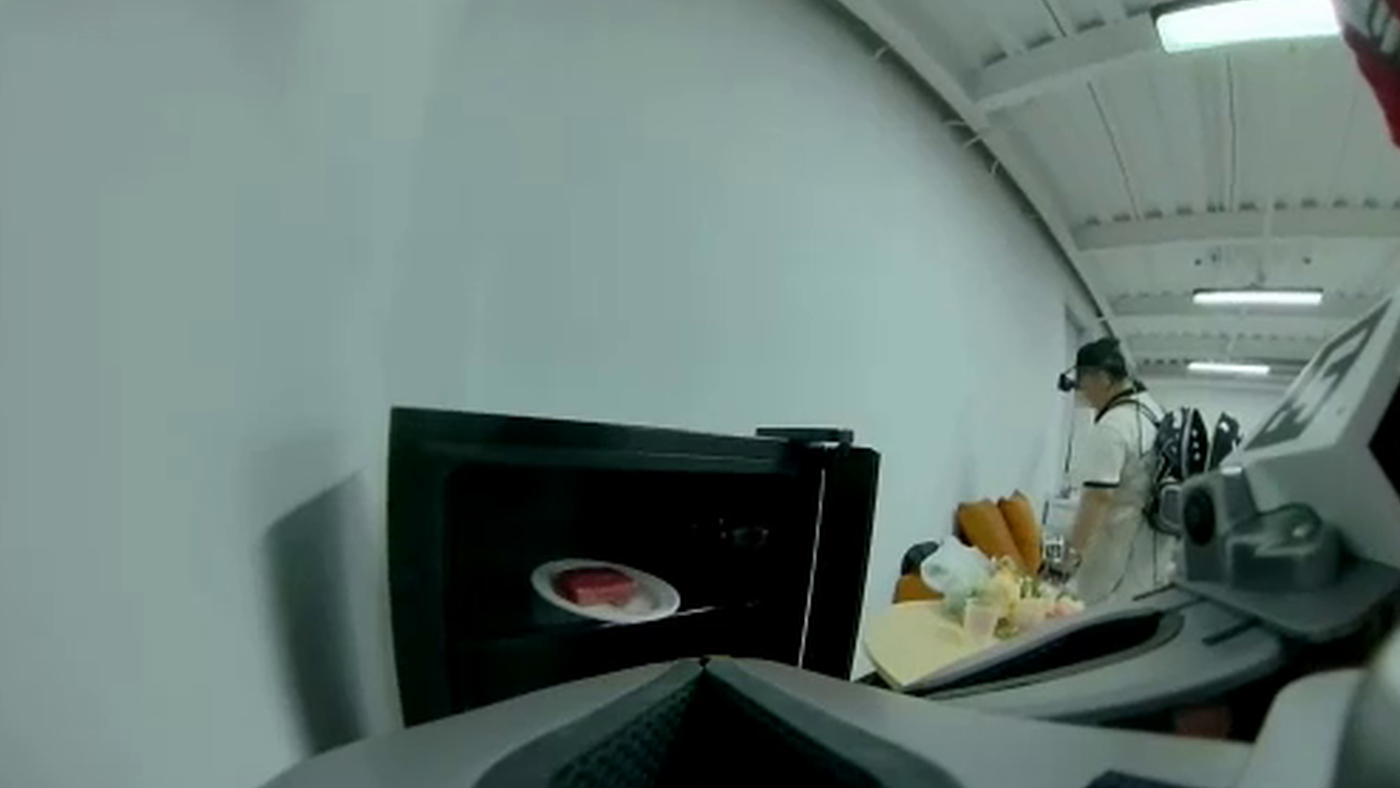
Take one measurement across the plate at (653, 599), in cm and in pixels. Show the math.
Physical size ≈ 13.8 cm
Opposite edges: (530, 582), (679, 601)
Size in pixels = √((679 − 530)² + (601 − 582)²) = 150 px
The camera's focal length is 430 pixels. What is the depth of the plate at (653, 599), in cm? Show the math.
Depth = focal length × physical size ÷ size in pixels = 430 × 13.8 ÷ 150 = 39.6 cm
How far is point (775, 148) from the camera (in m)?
1.124
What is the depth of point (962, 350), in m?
1.796
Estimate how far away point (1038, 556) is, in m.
1.948
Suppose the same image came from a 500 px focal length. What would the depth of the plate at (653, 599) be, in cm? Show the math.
Depth = focal length × physical size ÷ size in pixels = 500 × 13.8 ÷ 150 = 46.0 cm
